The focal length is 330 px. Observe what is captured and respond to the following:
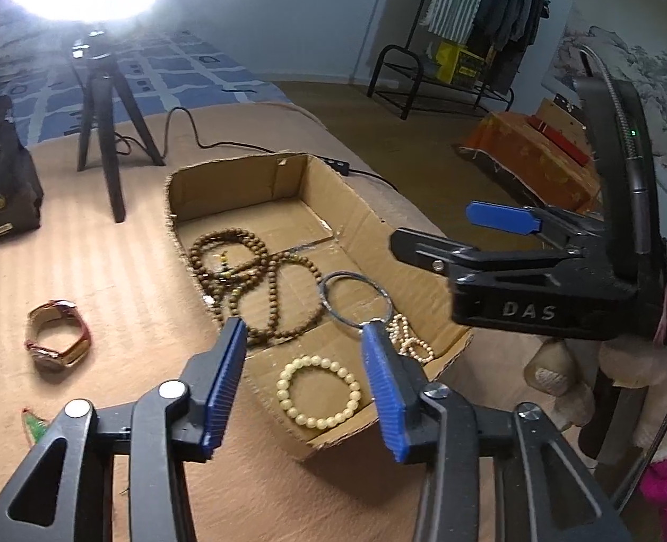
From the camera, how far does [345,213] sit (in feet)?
1.100

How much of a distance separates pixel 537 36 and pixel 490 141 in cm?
199.0

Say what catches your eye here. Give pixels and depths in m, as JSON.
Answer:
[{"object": "leather-strap watch", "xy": [57, 343], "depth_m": 0.189}]

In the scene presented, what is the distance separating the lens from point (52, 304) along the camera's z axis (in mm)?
192

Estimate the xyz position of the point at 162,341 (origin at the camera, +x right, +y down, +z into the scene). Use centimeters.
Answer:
(-13.3, 5.8, 22.8)

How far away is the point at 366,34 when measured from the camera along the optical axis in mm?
1697

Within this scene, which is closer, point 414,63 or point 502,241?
point 502,241

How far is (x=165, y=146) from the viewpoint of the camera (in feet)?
1.309

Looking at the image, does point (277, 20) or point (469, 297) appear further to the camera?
point (277, 20)

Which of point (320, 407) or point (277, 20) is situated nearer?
point (320, 407)

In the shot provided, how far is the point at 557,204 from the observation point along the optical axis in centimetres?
123.7

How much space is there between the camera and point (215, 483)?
0.174 meters

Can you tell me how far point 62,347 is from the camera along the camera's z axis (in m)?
0.190

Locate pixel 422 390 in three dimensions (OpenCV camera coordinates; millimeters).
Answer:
(25, 33, 84)

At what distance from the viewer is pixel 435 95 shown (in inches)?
88.78

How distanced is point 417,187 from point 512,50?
1656 millimetres

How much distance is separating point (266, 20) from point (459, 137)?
130.7cm

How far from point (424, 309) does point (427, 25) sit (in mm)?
1841
